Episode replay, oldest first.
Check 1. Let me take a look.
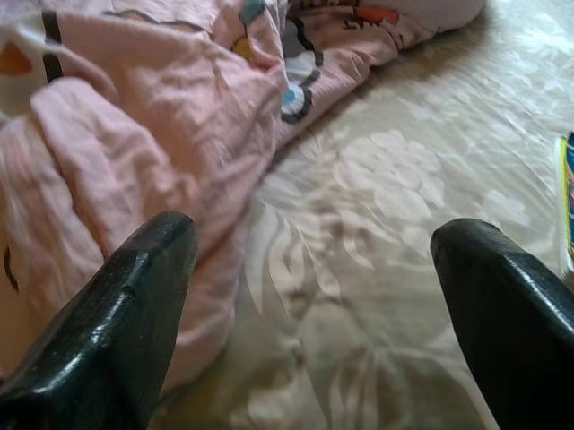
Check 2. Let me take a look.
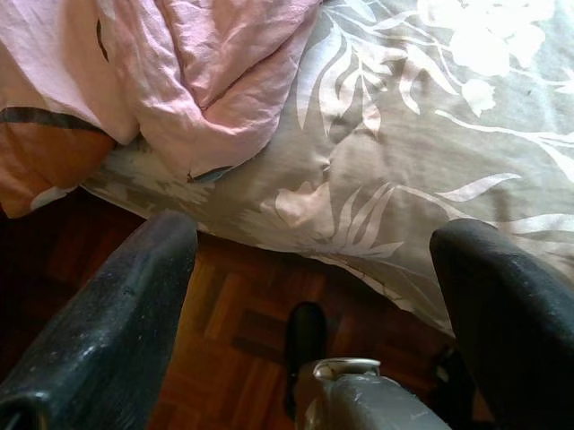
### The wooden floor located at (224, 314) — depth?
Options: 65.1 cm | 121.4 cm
65.1 cm

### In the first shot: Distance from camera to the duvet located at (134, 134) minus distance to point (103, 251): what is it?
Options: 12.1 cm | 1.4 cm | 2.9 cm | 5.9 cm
2.9 cm

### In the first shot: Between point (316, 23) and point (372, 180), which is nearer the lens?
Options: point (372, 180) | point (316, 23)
point (372, 180)

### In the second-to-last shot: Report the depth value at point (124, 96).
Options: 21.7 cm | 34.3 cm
21.7 cm

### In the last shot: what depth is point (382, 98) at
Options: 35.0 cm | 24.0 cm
24.0 cm

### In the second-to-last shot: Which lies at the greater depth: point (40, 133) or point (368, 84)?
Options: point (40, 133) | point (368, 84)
point (368, 84)

